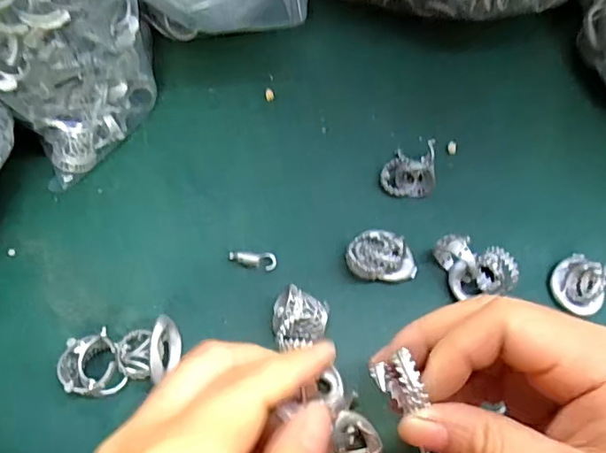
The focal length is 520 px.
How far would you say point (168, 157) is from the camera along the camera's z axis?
317 millimetres

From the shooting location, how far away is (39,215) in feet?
0.976

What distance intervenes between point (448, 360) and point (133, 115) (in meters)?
0.247

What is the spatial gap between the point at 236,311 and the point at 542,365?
16.1 centimetres

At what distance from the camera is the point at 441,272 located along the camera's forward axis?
29.4 centimetres

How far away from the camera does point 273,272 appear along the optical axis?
287mm

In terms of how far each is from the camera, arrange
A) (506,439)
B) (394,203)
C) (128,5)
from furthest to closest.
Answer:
(394,203) → (128,5) → (506,439)

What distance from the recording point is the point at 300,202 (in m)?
0.309

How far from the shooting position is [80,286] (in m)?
0.279

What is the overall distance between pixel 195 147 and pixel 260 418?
0.198m

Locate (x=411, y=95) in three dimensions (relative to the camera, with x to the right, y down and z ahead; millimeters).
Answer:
(75, -90, 356)

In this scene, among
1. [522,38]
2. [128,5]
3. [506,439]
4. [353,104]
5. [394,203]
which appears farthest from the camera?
[522,38]

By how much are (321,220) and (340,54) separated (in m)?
0.138

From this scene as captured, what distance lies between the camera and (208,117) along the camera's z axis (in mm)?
334

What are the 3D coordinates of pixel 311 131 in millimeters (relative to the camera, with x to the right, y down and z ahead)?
(5, -62, 335)

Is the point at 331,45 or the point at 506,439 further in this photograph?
the point at 331,45

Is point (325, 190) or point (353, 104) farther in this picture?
point (353, 104)

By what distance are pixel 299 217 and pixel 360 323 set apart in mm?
72

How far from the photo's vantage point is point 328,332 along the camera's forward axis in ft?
0.895

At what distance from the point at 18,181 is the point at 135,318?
114mm

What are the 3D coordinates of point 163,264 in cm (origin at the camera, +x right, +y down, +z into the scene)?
(-7.7, 2.1, 28.7)

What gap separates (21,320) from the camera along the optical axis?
0.267m

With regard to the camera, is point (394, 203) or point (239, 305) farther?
point (394, 203)
